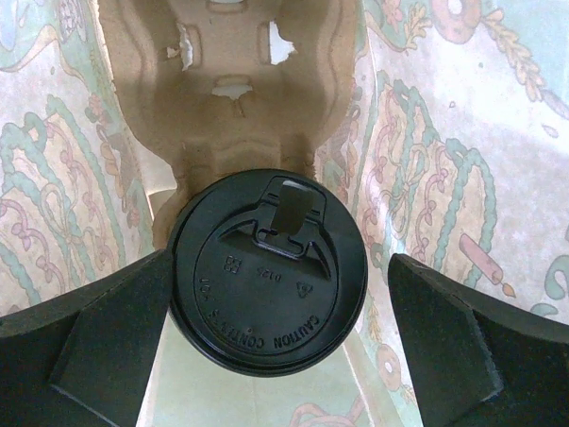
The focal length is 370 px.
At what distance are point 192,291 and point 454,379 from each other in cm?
8.5

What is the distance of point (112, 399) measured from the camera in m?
0.097

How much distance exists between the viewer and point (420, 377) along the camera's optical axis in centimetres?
11.3

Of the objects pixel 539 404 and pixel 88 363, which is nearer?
pixel 539 404

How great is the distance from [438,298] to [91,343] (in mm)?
88

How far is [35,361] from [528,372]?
8.7cm

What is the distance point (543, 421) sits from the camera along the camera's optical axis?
0.063 meters

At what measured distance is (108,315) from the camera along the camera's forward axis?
94 mm

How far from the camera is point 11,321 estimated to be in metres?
0.077

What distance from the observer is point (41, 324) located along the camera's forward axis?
2.86 inches

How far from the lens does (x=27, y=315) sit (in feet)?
0.269

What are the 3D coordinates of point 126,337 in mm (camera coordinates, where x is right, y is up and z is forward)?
(-45, -35, 105)

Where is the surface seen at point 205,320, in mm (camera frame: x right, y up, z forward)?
(-27, -37, 129)

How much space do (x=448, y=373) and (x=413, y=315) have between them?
1.02 inches

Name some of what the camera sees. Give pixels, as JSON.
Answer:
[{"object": "tray", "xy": [232, 72]}, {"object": "cup", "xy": [268, 275]}]

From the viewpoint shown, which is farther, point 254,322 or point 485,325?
point 254,322

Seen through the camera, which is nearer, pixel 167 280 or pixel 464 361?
pixel 464 361

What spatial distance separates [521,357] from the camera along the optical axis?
6.5cm
